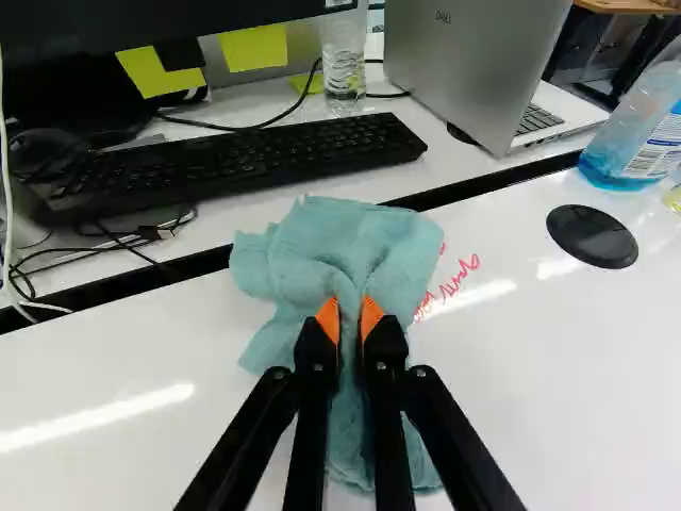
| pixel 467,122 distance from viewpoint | 352 millimeters |
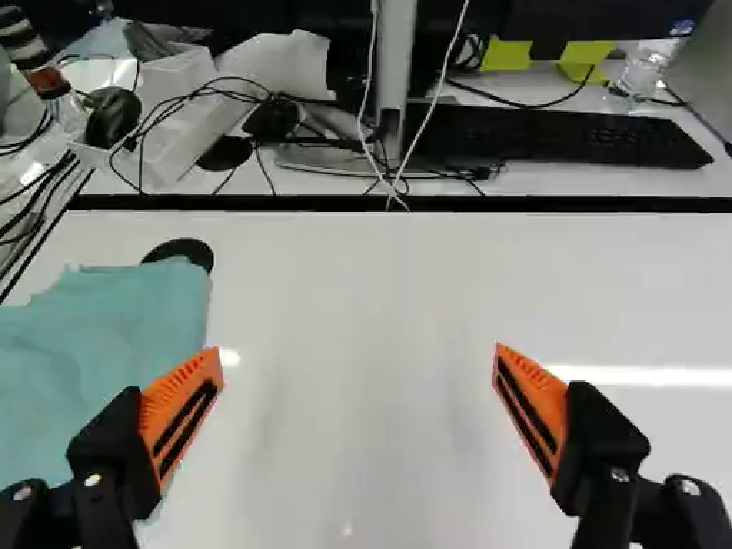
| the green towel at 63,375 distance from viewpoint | 298 millimeters |
